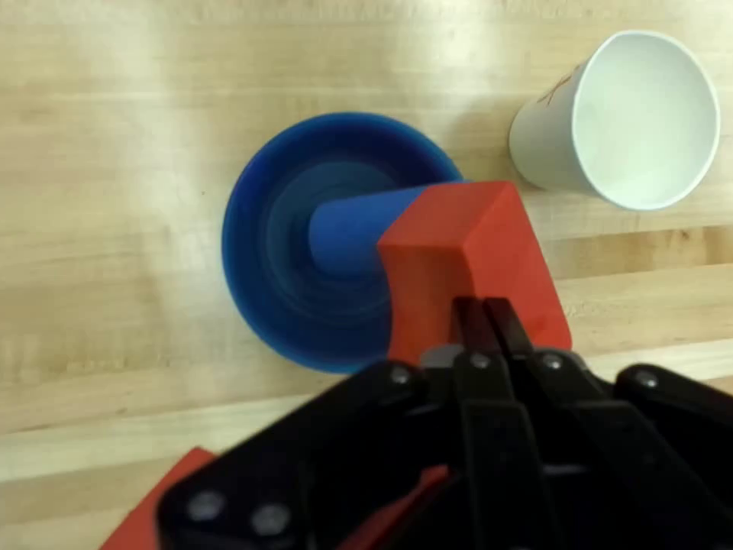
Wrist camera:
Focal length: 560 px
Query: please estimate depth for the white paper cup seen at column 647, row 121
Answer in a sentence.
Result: The depth of the white paper cup seen at column 647, row 121 is 28.2 cm.
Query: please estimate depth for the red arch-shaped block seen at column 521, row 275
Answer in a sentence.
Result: The depth of the red arch-shaped block seen at column 521, row 275 is 17.6 cm.
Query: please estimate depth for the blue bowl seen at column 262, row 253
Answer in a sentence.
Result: The depth of the blue bowl seen at column 262, row 253 is 28.2 cm.
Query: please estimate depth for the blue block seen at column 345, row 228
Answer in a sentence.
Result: The depth of the blue block seen at column 345, row 228 is 25.3 cm.
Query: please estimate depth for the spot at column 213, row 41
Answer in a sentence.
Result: The depth of the spot at column 213, row 41 is 30.3 cm.
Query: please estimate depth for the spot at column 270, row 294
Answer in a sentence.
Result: The depth of the spot at column 270, row 294 is 28.3 cm.
